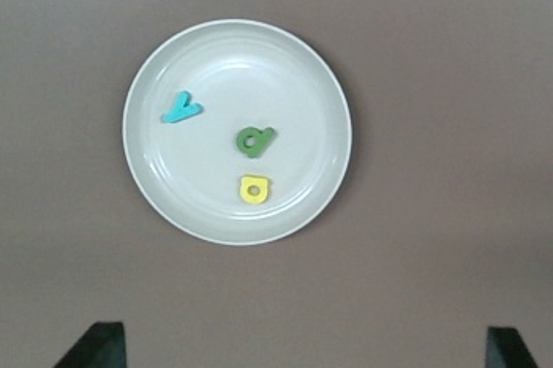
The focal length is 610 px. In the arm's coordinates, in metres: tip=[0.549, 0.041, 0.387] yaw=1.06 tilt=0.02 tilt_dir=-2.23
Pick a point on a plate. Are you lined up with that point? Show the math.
Plate: pixel (237, 116)
Where the gripper would land: (345, 140)
Offset right in the picture ≈ -0.096 m
Offset up in the picture ≈ 0.020 m
Picture right, in the arm's axes = (cos(yaw), sin(yaw)) = (cos(1.06), sin(1.06)) = (0.489, 0.872)
Picture up, in the arm's axes = (-sin(yaw), cos(yaw)) = (-0.872, 0.489)
Move = offset right · picture right + offset up · picture up = -0.096 · (0.489, 0.872) + 0.020 · (-0.872, 0.489) = (-0.064, -0.074) m
New position = tip + move = (0.549, 0.041) + (-0.064, -0.074) = (0.485, -0.033) m
Distance to move = √((-0.064)² + (-0.074)²) = 0.098 m
Lined up (within 0.02 m)? 0.098 ≥ 0.02, so no
